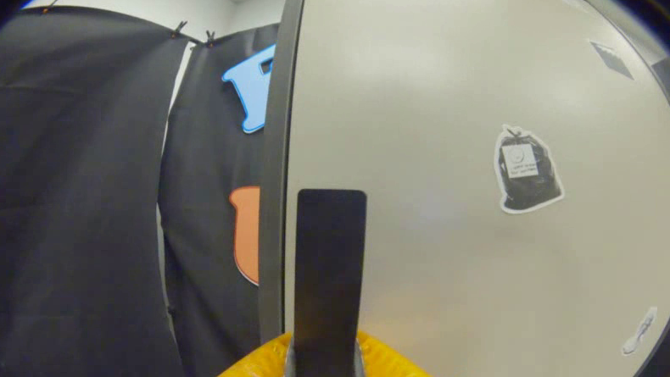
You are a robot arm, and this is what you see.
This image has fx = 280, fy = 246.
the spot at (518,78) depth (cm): 14.7
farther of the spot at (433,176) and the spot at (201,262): spot at (201,262)
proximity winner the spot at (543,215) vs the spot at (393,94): spot at (543,215)
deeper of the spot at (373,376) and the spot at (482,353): spot at (482,353)
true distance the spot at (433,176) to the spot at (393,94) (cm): 6.5
